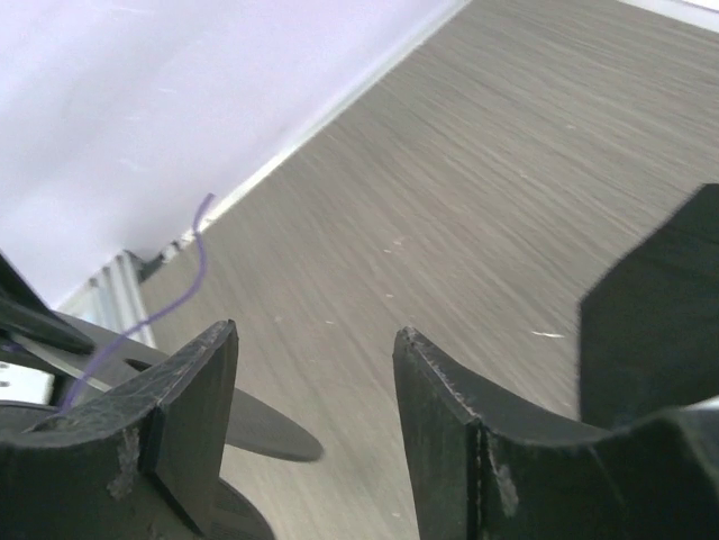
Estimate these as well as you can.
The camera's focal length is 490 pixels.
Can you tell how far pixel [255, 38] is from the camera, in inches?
25.8 inches
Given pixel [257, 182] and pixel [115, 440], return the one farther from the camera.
pixel [257, 182]
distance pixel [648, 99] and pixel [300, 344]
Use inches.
17.1 inches
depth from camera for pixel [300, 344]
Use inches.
21.2 inches
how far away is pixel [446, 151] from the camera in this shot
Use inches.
22.8 inches
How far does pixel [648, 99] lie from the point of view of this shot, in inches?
19.8 inches
